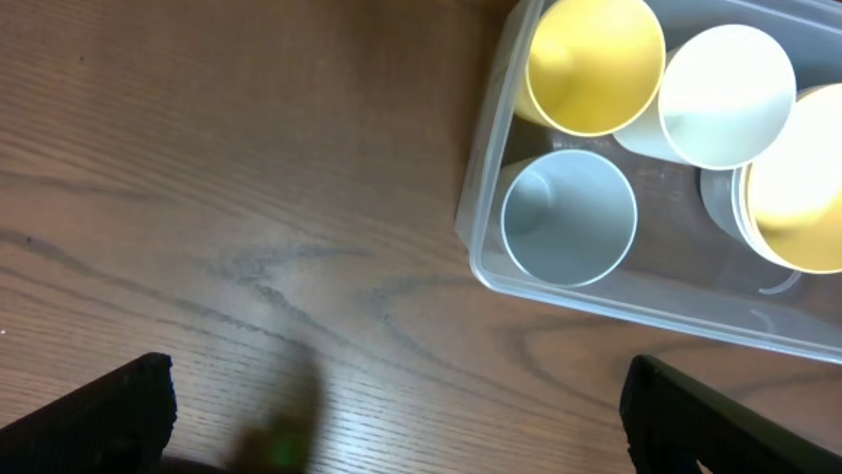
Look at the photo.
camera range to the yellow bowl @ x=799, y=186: 33.2 cm
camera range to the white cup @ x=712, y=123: 26.9 cm
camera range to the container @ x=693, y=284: 36.1 cm
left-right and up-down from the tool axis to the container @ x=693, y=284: Right: 23.3 cm; down: 13.6 cm
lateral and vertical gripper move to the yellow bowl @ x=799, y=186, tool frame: Right: 29.0 cm; down: 5.6 cm
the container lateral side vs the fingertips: Right
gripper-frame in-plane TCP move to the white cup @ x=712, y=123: Right: 18.5 cm; up: 0.0 cm
